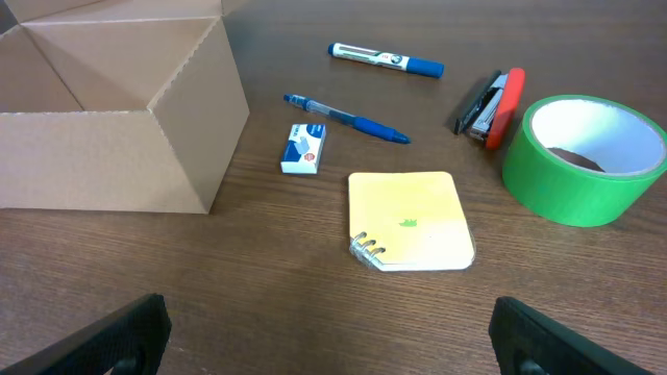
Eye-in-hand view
After a left-right flip of the image, is the yellow notepad to the right or left of the green tape roll?
(A) right (B) left
A
To wedge a folded napkin into the gap between the green tape roll and the yellow notepad, which side of the yellow notepad should it go against, from the camera's view: right or left?
(A) left (B) right
B
If the items were listed from top to bottom as they appear in the image, would the yellow notepad come after the green tape roll?
(A) yes (B) no
A
